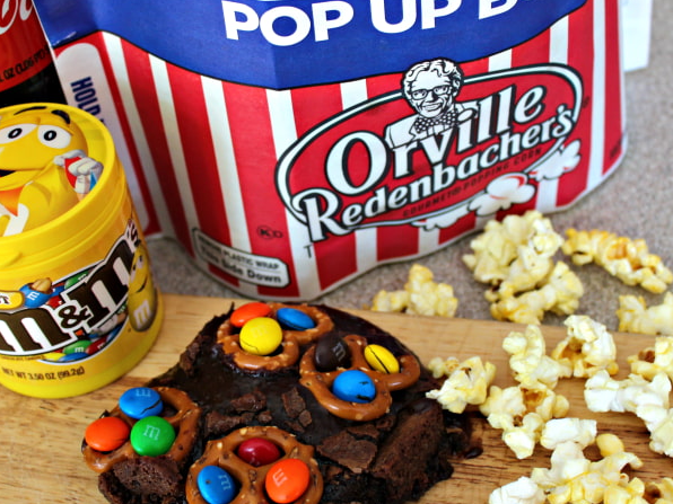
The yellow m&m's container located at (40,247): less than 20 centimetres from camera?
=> No.
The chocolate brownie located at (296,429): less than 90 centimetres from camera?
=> Yes.
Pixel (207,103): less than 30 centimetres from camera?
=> No.
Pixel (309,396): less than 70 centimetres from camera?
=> Yes.
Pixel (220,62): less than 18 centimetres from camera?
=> No.
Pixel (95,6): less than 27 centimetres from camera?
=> No.
